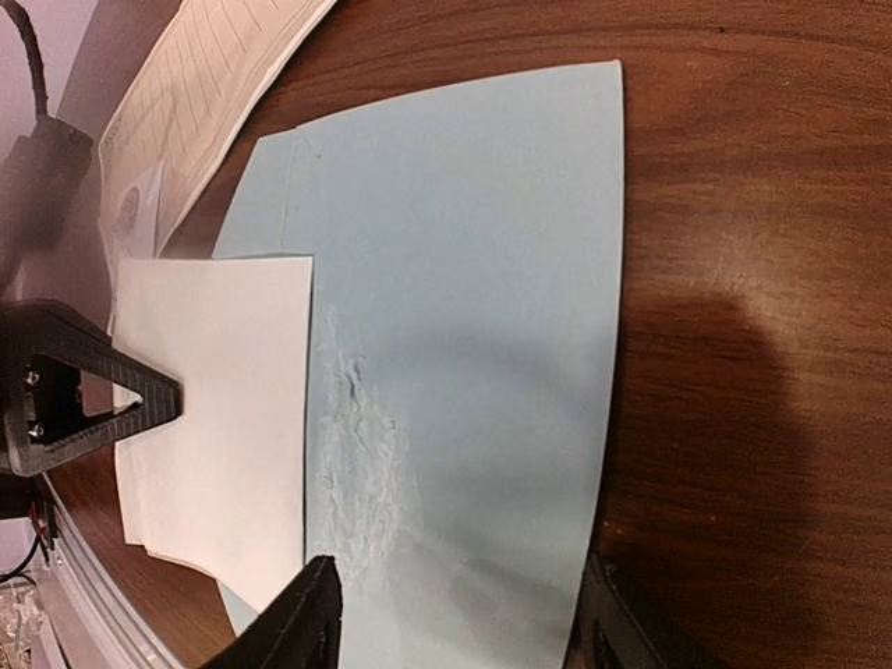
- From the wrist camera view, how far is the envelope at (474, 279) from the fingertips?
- 70 mm
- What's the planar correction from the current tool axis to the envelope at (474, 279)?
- 3 mm right, 53 mm up
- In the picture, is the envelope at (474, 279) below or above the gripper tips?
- above
